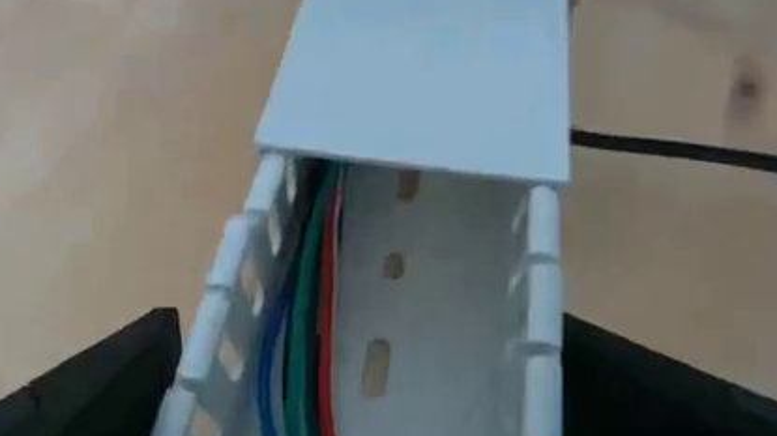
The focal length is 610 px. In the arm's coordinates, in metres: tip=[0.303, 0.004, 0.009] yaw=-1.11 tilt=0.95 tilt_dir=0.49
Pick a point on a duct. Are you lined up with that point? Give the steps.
Duct: pixel (403, 354)
Where the gripper would land, going straight down: (357, 380)
Offset right in the picture ~ 0.011 m
Offset up in the picture ~ 0.006 m
Picture right, in the arm's axes = (cos(yaw), sin(yaw)) = (cos(-1.11), sin(-1.11)) = (0.445, -0.896)
Picture up, in the arm's axes = (-sin(yaw), cos(yaw)) = (0.896, 0.445)
Move = offset right * picture right + offset up * picture up = 0.011 * (0.445, -0.896) + 0.006 * (0.896, 0.445) = (0.010, -0.007) m
Goal = tip + move = (0.303, 0.004) + (0.010, -0.007) = (0.313, -0.003) m
Length of the move = sqrt(0.010**2 + (-0.007)**2) = 0.012 m
Lined up (within 0.02 m)? 0.012 < 0.02, so yes
